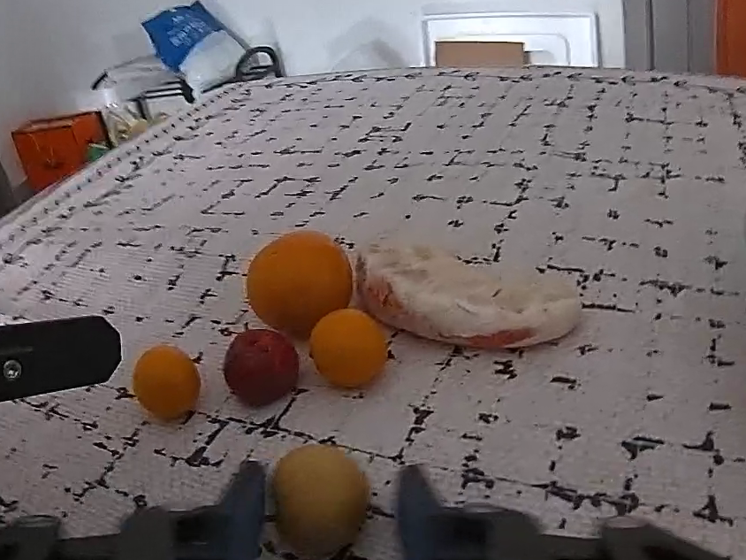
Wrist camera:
Would the dark red plum at 261,365 go between two walls 5 cm apart? Return a boolean. Answer: true
Give me the direct distance from the yellowish fruit at 320,498 to the dark red plum at 261,365. (in centimetres) No need to be exact. Answer: 7 cm
From the camera's point of view, which is nearer: the yellowish fruit at 320,498 or the dark red plum at 261,365? Answer: the yellowish fruit
